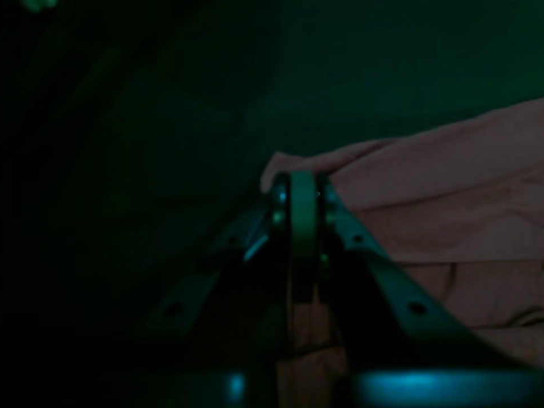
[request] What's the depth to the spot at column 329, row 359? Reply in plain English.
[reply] From the viewpoint of this photo, the spot at column 329, row 359 is 26.1 centimetres away.
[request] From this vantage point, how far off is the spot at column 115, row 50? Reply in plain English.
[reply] The picture puts the spot at column 115, row 50 at a depth of 26.0 centimetres.
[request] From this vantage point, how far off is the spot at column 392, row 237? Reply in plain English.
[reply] From the viewpoint of this photo, the spot at column 392, row 237 is 28.8 centimetres away.
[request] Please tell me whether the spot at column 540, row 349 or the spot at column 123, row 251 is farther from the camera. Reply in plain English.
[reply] Measured from the camera, the farther of the spot at column 540, row 349 and the spot at column 123, row 251 is the spot at column 540, row 349.
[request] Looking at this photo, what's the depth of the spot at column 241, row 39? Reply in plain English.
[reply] Looking through the camera, the spot at column 241, row 39 is about 27.4 centimetres away.
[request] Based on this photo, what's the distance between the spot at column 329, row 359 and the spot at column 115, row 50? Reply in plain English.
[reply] Between the spot at column 329, row 359 and the spot at column 115, row 50, the distance is 31.2 centimetres.
